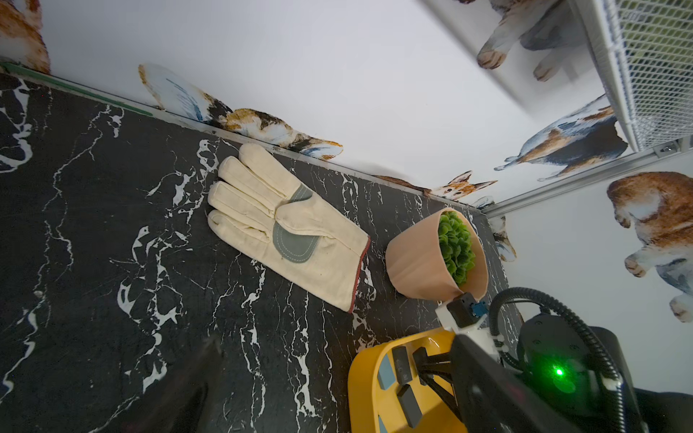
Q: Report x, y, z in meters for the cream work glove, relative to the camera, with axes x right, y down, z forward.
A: (-0.091, 0.007, 0.324)
